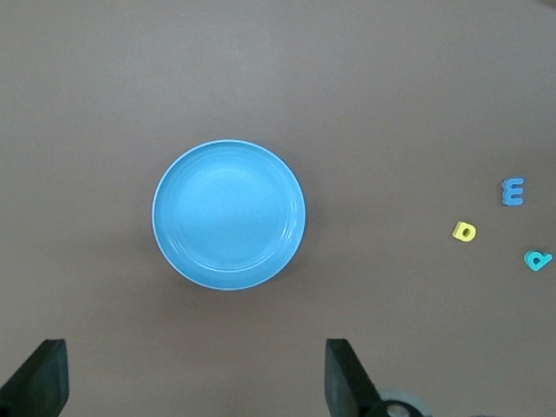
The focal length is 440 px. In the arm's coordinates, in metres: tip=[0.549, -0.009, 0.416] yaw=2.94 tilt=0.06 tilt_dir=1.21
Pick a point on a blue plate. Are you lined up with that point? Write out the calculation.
Blue plate: pixel (227, 213)
Going straight down, the gripper lands at: (220, 182)
Gap right in the image ~ 0.008 m
Gap up in the image ~ -0.041 m
Image right, in the arm's axes = (cos(yaw), sin(yaw)) = (cos(2.94), sin(2.94)) = (-0.980, 0.200)
Image up, in the arm's axes = (-sin(yaw), cos(yaw)) = (-0.200, -0.980)
Move = gap right * image right + gap up * image up = 0.008 * (-0.980, 0.200) + (-0.041) * (-0.200, -0.980) = (0.000, 0.042) m
New position = tip + move = (0.549, -0.009) + (0.000, 0.042) = (0.549, 0.033) m
Length of the move = sqrt(0.000**2 + 0.042**2) = 0.042 m
Lined up (within 0.02 m)? 0.042 >= 0.02, so no
